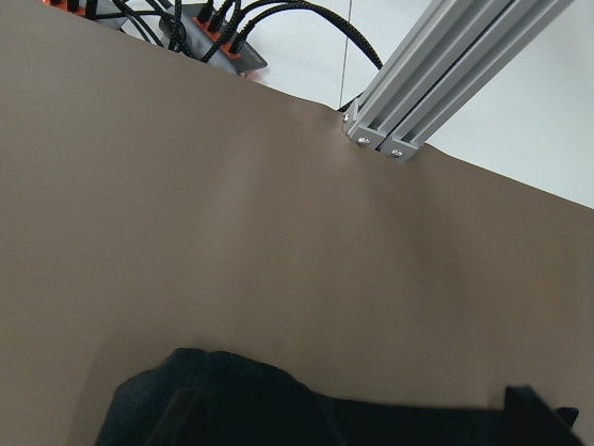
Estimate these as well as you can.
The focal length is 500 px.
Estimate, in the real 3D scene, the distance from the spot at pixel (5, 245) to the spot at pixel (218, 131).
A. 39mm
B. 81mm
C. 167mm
C. 167mm
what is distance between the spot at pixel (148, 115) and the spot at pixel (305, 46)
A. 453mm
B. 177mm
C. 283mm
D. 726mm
C. 283mm
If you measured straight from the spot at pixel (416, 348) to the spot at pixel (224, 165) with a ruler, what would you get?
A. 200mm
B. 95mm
A. 200mm
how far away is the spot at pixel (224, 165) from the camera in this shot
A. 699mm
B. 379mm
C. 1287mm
B. 379mm
